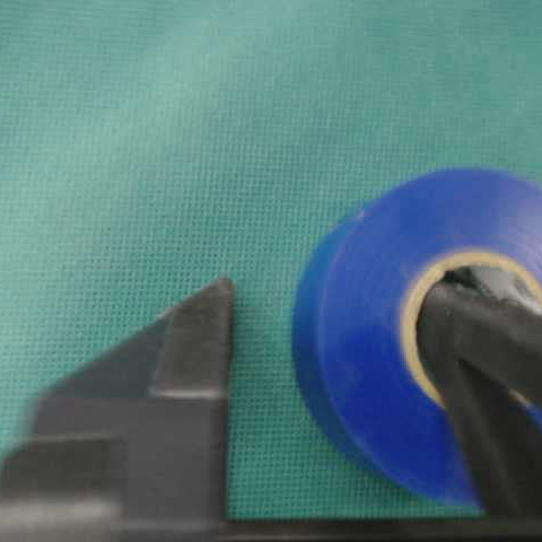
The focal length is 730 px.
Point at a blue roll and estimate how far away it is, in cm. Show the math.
Position in the image: (449, 219)
Opposite edges: (364, 464), (462, 169)
Size in the image = √((462 - 364)² + (464 - 169)²) = 311 px
True size ≈ 6.7 cm
Depth = focal length × true size / size in the image = 730 × 6.7 / 311 = 15.7 cm
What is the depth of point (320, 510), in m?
0.17
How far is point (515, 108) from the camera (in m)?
0.18
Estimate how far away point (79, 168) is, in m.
0.17
